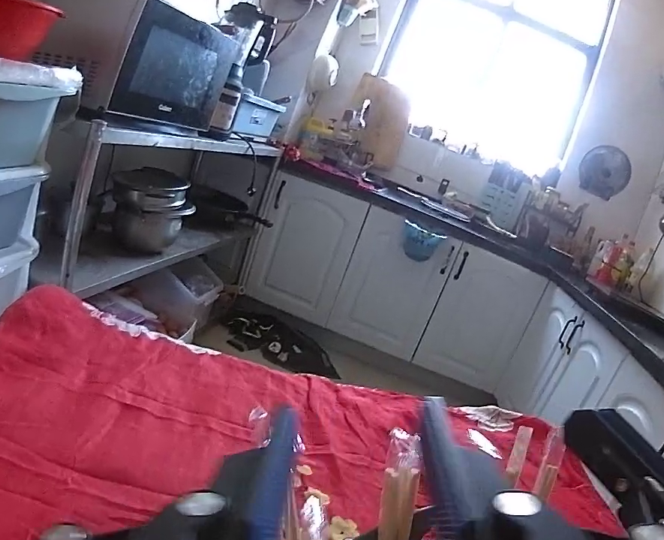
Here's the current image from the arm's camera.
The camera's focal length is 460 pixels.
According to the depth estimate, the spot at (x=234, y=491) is 7.9 centimetres from the camera.
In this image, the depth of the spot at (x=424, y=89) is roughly 239.9 centimetres.
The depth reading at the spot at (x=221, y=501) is 7.4 centimetres.
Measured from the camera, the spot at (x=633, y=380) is 95.0 centimetres away.
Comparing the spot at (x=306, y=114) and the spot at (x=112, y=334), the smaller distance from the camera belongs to the spot at (x=112, y=334).
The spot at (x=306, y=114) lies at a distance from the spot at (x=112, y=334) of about 203.9 centimetres.
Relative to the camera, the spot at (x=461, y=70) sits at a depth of 234.5 centimetres.
